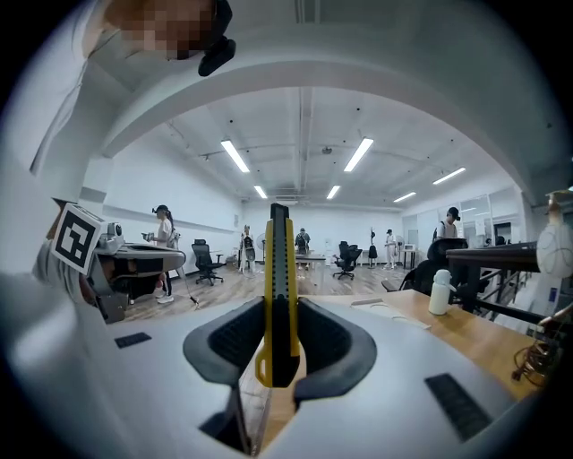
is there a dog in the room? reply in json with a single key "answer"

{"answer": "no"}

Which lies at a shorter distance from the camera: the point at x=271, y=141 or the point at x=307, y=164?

Of the point at x=271, y=141 and the point at x=307, y=164, the lower depth value goes to the point at x=271, y=141.

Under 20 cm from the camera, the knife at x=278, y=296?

yes

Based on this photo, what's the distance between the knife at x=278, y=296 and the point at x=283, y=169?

The Euclidean distance from the knife at x=278, y=296 to the point at x=283, y=169 measures 451 cm.

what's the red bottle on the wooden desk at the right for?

the bottle on that desk is actually white or pale, not red, and it looks like a drink bottle.

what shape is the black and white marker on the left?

it's a square, tilted a bit.

